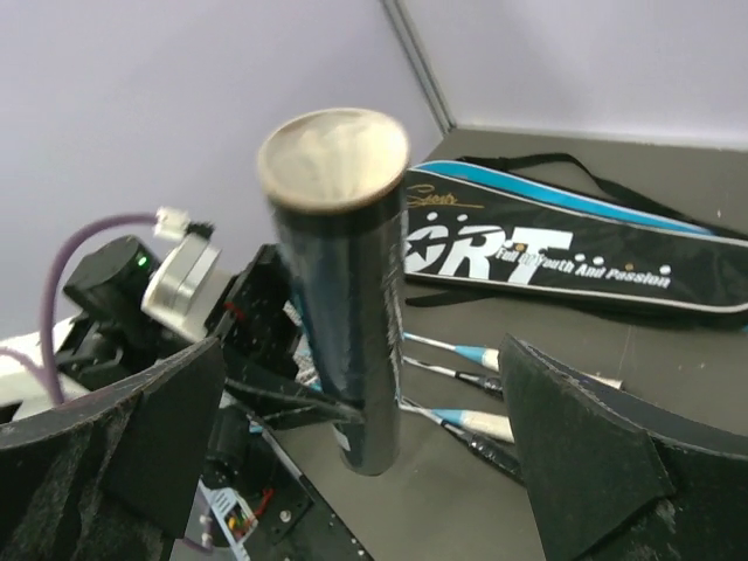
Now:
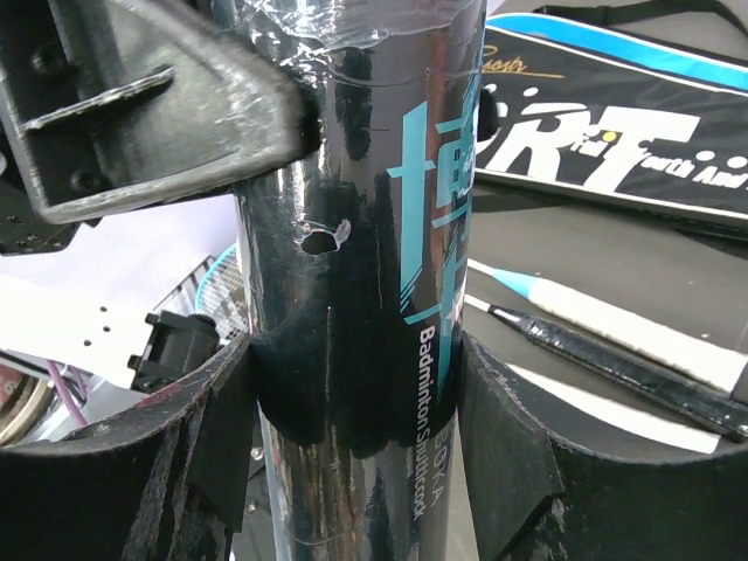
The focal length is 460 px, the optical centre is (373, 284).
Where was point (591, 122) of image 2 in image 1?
[506, 238]
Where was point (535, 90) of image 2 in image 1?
[465, 216]
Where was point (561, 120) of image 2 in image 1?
[486, 238]
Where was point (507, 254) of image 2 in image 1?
[462, 334]
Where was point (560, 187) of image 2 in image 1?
[492, 284]
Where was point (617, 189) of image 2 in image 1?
[529, 283]
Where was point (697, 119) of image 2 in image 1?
[571, 234]
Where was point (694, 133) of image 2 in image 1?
[571, 243]
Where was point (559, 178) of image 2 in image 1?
[490, 277]
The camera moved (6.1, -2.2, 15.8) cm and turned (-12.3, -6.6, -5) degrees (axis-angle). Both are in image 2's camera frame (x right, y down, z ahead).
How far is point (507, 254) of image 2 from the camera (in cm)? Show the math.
Same point in image 1: (462, 334)
Lens distortion: small
Without the rotation = (462, 334) rotated by (12.3, 6.6, 5) degrees = (518, 245)
Shift in x = 518 - 507 = 11 px
Pixels from centre = 518 - 373 = 145 px
Depth = (focal length × move right - pixels from centre × move ahead) / shift = (460 × 6.1 - 145 × 15.8) / 11 = (2806 - 2291) / 11 = 515 / 11 = 46.8 cm
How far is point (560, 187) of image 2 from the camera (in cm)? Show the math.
Same point in image 1: (492, 284)
Lens distortion: small
Without the rotation = (492, 284) rotated by (12.3, 6.6, 5) degrees = (558, 195)
Shift in y = 195 - 187 = 8 px, too small to triangulate
Depth ≈ 44.2 cm
